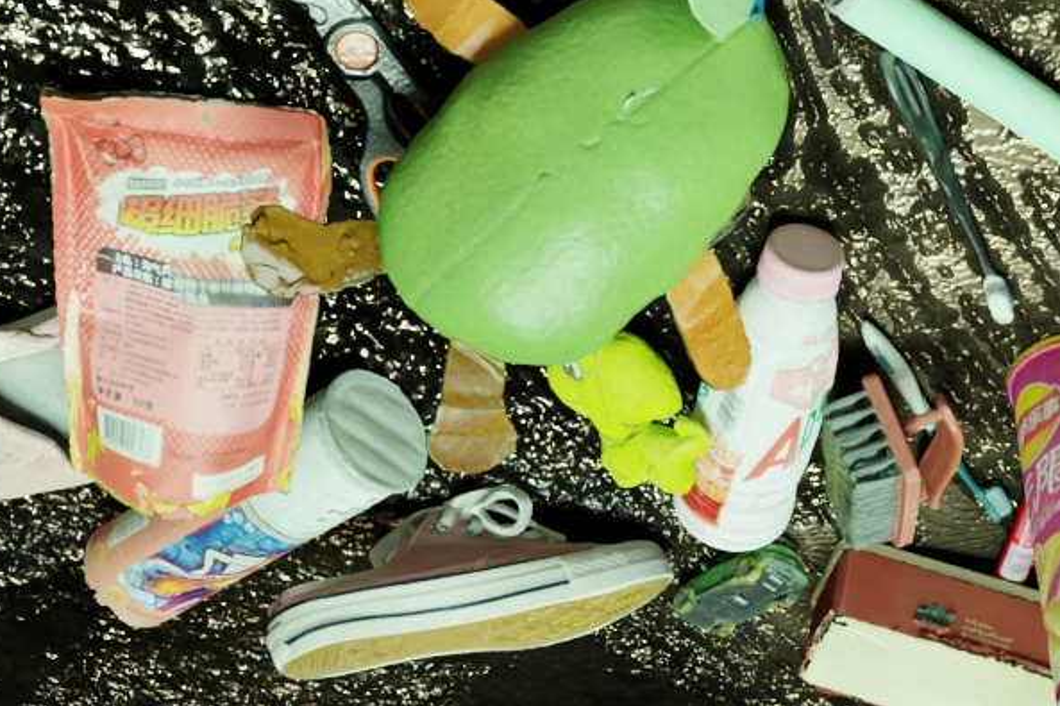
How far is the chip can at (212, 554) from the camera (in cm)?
91.6
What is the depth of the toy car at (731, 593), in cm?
101.1
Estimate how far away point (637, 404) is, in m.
0.845
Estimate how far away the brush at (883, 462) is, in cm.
89.5
